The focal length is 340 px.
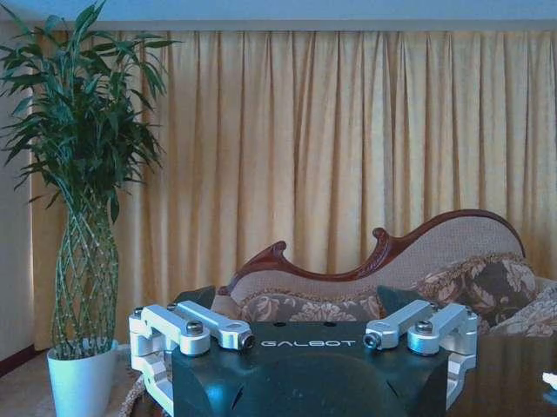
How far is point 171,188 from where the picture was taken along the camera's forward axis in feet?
8.07

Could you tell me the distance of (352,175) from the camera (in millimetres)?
2439

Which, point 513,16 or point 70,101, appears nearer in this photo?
point 70,101

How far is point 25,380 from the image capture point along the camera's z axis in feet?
6.95

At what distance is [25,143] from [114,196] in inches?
19.17

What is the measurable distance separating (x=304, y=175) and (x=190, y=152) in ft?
2.74

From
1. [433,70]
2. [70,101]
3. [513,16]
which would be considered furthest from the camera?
[433,70]

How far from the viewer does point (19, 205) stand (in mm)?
2361

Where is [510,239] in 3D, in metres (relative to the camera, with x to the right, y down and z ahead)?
(1.266, 0.147, 1.870)

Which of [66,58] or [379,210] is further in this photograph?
[379,210]

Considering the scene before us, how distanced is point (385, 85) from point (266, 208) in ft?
4.03

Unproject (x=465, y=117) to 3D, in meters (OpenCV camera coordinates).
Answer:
(1.340, -0.690, 2.466)

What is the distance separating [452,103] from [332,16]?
106.9cm

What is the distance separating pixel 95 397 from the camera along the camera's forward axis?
1742 mm

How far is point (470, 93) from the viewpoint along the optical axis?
8.085ft

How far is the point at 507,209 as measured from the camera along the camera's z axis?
8.057ft

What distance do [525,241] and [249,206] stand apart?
2016 millimetres

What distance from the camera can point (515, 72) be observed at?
246.0cm

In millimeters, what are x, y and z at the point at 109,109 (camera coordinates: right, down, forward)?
(-896, -545, 1785)

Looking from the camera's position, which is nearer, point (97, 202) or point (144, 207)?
point (97, 202)

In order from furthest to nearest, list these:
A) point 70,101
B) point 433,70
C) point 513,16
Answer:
point 433,70, point 513,16, point 70,101

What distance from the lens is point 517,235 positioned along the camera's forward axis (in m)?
1.92

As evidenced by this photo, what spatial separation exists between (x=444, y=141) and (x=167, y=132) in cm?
199.9
